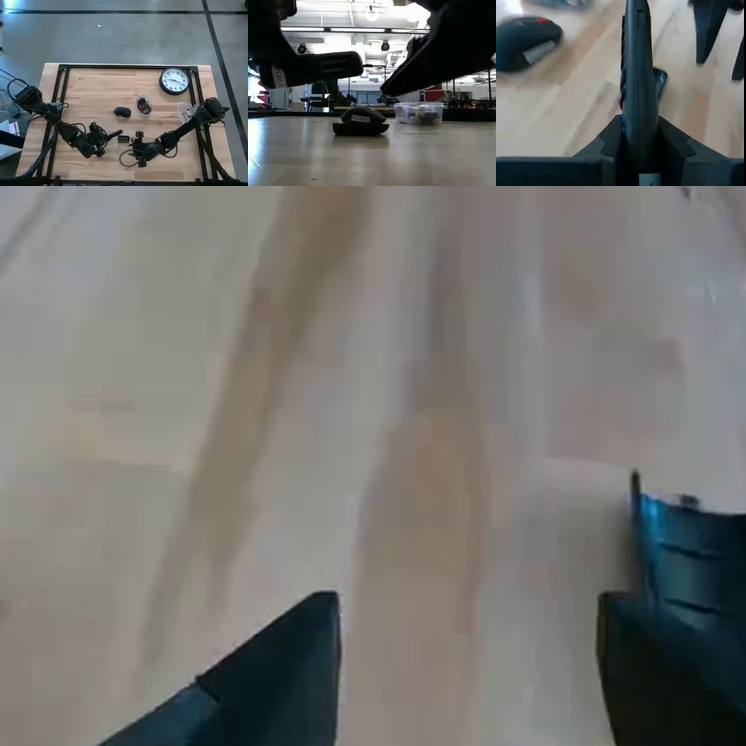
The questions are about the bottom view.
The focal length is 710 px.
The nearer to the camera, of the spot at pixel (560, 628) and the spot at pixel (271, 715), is the spot at pixel (271, 715).
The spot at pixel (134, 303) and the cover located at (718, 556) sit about one hundred seventy-five millimetres from each other.
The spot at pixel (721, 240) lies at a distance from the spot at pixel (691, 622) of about one hundred fifty-four millimetres.
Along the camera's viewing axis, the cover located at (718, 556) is one hundred sixty-eight millimetres out.
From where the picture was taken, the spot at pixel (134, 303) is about two hundred sixteen millimetres away.
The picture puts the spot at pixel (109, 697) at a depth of one hundred forty-seven millimetres.
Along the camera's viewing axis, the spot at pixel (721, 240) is two hundred forty-seven millimetres out.
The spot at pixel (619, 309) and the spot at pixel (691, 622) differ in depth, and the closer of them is the spot at pixel (691, 622).
